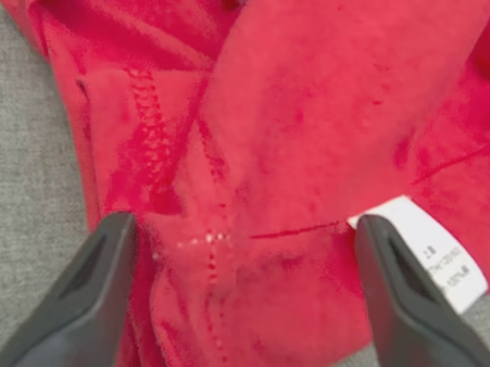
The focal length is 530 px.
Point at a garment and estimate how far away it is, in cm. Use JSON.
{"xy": [319, 63], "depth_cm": 12.9}
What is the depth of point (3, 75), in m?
0.140
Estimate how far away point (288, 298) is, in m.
0.111
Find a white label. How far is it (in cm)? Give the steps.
Location: (454, 271)
Edges: (386, 202), (478, 299)
Span in pixels = sqrt((478 - 386)^2 + (299 - 202)^2) = 134 px
Physical span ≈ 3.1 cm
Depth = focal length * physical span / span in pixels = 530 * 3.1 / 134 = 12.3 cm
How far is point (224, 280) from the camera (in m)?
0.098
